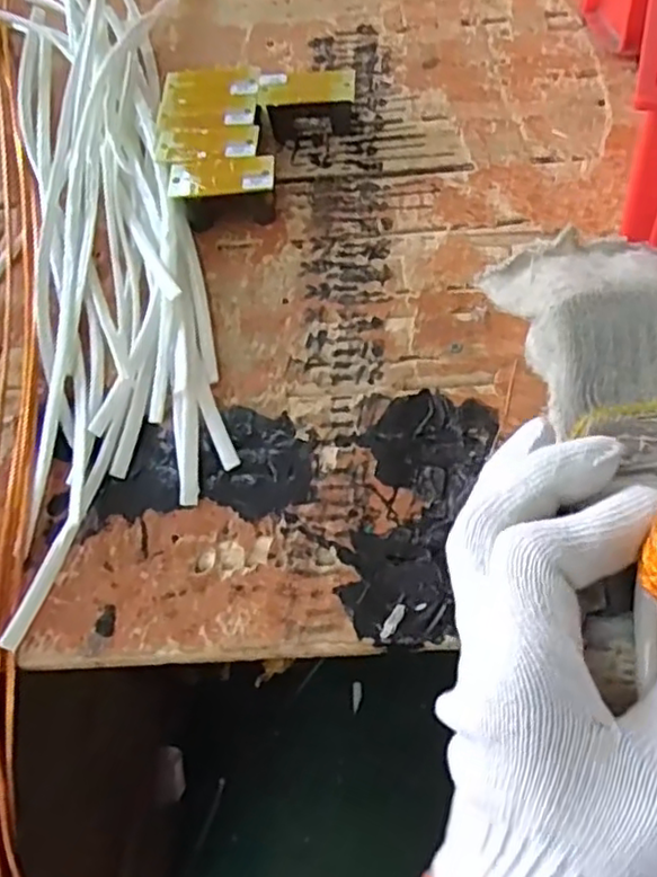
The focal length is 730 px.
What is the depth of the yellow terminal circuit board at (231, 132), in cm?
51.6
